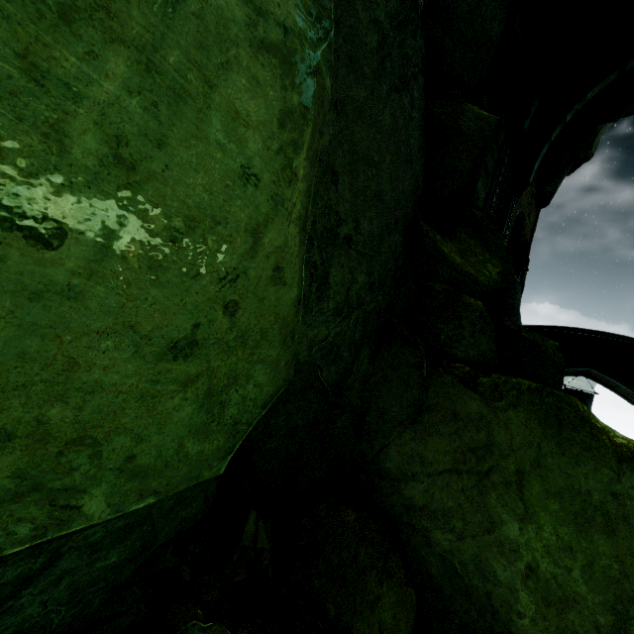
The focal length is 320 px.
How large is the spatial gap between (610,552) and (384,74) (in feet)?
17.5

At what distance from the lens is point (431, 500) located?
135 inches

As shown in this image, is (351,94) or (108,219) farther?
(351,94)

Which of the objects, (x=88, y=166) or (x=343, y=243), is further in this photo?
(x=343, y=243)

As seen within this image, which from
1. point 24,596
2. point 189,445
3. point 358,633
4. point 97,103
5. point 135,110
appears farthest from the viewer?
point 358,633

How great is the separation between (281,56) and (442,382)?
12.1 feet

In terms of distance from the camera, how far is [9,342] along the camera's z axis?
3.59 feet

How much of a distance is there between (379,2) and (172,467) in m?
4.58

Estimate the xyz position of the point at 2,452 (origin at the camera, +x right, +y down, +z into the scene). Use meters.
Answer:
(-1.21, 0.52, 1.22)

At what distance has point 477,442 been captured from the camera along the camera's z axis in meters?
3.59

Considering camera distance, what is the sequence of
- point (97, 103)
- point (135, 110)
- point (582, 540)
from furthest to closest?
point (582, 540) > point (135, 110) > point (97, 103)

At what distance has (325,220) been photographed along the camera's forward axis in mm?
3229

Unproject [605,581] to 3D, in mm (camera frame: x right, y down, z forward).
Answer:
(2649, 2431, 2908)

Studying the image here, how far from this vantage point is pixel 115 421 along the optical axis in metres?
1.46

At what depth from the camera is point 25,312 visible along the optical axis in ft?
3.57

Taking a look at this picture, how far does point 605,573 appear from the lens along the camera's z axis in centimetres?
294

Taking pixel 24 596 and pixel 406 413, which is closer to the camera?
pixel 24 596

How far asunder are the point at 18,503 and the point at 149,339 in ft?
2.67

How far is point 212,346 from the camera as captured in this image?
1692mm

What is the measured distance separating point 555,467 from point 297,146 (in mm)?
4004

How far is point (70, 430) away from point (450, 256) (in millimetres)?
5435

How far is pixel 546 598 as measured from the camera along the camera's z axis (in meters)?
2.82

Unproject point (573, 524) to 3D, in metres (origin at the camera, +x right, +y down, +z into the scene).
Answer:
(2.51, 2.03, 3.10)
